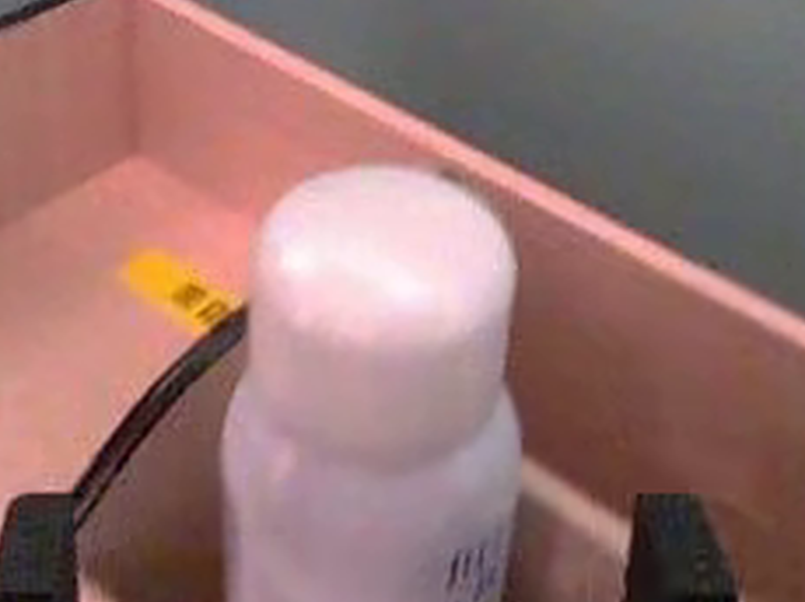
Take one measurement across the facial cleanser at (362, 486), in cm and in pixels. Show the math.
Actual size ~ 4.3 cm
Endpoints: (222, 486), (519, 486)
Size in the image = 519 - 222 = 297 px
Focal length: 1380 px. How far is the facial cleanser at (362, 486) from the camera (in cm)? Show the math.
Distance from the camera = focal length * actual size / size in the image = 1380 * 4.3 / 297 = 20.0 cm
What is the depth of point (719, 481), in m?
0.272
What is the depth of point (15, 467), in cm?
28.8
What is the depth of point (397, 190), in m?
0.187
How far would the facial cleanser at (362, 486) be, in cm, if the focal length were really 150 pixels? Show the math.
Distance from the camera = focal length * actual size / size in the image = 150 * 4.3 / 297 = 2.2 cm
